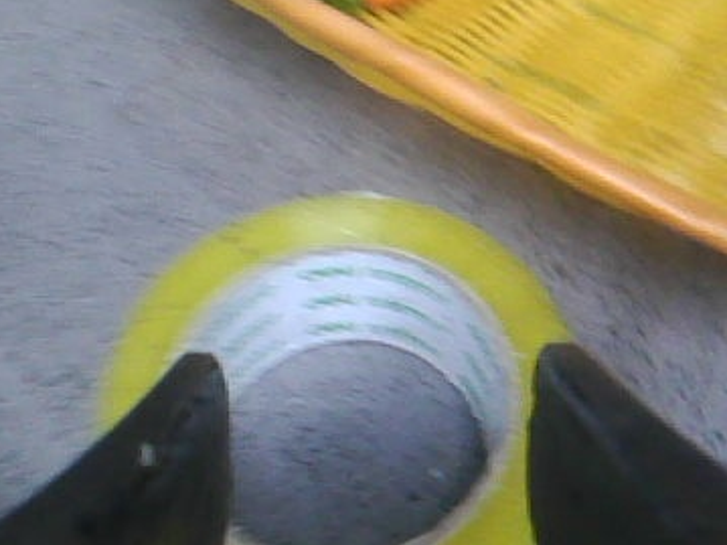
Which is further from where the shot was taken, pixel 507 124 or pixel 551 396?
pixel 507 124

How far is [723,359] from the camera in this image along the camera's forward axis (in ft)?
0.96

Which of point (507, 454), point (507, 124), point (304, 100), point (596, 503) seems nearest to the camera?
point (596, 503)

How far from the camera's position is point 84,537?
7.5 centimetres

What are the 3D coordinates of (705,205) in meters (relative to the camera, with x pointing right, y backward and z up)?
(0.084, -0.243, 0.016)

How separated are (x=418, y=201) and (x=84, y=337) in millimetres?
111

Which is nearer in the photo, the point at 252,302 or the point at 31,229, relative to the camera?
the point at 252,302

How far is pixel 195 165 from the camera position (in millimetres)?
333

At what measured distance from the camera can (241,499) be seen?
272 mm

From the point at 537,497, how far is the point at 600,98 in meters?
0.25

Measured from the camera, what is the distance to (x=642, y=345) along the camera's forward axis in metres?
0.30

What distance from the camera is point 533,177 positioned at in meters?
0.33

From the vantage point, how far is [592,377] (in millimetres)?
102

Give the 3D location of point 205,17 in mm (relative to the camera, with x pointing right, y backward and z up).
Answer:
(-60, -372, 97)

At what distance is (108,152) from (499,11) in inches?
5.94

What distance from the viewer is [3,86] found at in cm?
35.3

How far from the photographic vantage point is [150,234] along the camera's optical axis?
0.32 meters

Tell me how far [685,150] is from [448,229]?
0.11 metres

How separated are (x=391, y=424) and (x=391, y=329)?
2.7cm

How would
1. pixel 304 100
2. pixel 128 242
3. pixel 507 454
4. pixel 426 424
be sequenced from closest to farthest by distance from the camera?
pixel 507 454
pixel 426 424
pixel 128 242
pixel 304 100

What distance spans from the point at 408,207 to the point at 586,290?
0.246 ft

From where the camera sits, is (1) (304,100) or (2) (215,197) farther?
(1) (304,100)

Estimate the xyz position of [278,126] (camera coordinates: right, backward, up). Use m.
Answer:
(-0.029, -0.341, 0.050)
